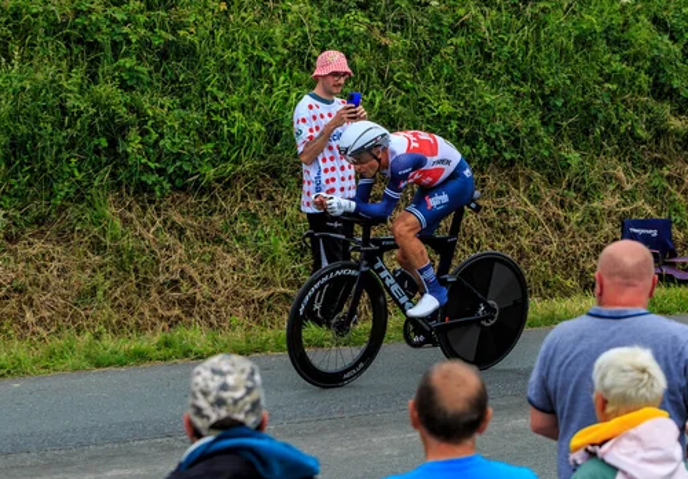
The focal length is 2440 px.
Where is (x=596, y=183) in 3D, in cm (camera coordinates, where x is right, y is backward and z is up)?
(301, -2911, 66)

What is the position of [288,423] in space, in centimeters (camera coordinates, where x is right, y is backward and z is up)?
(-37, -1599, -120)

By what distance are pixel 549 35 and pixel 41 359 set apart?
1220 cm

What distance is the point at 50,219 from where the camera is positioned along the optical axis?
23.6 metres

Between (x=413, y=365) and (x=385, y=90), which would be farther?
(x=385, y=90)

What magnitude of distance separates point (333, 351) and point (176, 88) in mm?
8292

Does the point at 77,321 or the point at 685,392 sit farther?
the point at 77,321

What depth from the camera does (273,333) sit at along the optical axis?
69.3 feet

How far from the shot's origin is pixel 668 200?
29.7 metres

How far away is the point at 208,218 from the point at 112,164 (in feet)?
3.94

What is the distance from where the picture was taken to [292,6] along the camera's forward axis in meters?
27.3

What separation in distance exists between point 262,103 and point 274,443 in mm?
19763

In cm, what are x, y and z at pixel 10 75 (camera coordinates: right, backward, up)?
(-324, -2370, 160)

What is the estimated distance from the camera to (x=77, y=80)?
24238mm

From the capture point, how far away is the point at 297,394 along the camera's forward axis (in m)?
17.4

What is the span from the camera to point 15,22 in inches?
971

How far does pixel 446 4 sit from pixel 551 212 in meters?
3.10

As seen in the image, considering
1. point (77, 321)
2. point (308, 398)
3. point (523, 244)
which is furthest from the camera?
point (523, 244)

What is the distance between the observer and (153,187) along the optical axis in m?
24.4

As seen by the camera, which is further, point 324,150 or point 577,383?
point 324,150

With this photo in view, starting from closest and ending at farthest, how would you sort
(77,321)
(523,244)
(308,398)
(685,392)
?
(685,392)
(308,398)
(77,321)
(523,244)

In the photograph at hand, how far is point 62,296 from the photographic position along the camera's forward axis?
22.6m

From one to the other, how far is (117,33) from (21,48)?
1.24 meters
